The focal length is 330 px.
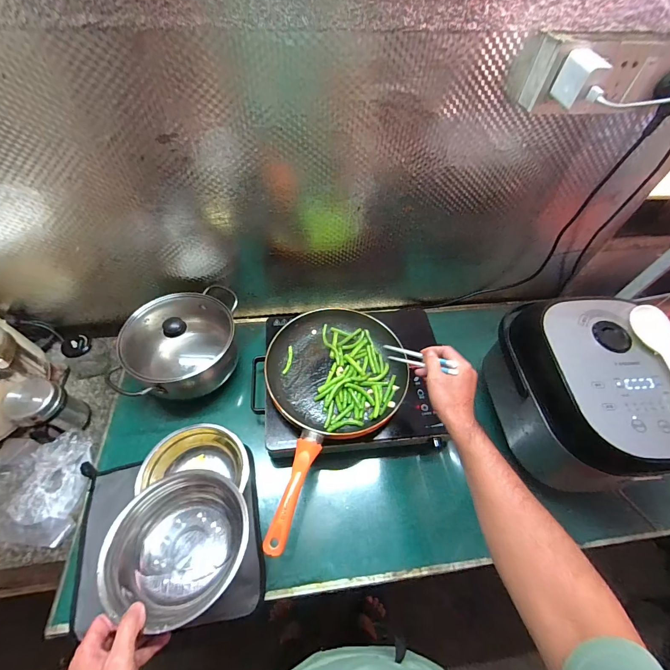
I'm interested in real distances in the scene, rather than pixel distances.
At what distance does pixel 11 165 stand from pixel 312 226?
19.27 inches

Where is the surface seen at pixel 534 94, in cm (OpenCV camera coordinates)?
(30.1, -36.3, 49.7)

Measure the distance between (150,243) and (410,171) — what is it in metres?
0.527

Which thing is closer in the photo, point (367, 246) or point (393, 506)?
point (393, 506)

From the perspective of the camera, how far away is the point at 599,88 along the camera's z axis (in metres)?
0.429

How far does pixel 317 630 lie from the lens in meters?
1.190

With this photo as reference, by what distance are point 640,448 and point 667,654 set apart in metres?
1.652

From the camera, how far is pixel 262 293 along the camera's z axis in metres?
0.834

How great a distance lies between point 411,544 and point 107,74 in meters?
0.871

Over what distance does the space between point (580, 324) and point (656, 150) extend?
1.191 feet

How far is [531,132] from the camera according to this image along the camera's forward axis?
58.0cm

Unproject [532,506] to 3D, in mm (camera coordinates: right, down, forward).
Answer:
(229, 199, 378)

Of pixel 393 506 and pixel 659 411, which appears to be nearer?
pixel 659 411

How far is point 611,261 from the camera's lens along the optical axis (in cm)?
96.7

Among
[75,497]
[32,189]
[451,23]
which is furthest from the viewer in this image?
[75,497]

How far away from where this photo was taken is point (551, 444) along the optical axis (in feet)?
1.821

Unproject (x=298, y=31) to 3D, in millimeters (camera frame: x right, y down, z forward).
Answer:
(-47, -394, 432)

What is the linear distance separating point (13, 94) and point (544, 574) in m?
0.871

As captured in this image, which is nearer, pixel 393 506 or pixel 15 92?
pixel 15 92

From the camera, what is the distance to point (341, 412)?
0.647 m

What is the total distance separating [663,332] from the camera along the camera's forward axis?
55.6 centimetres

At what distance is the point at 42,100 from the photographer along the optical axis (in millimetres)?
462

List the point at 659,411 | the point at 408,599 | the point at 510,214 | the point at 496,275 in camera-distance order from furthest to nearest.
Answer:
the point at 408,599 > the point at 496,275 > the point at 510,214 > the point at 659,411
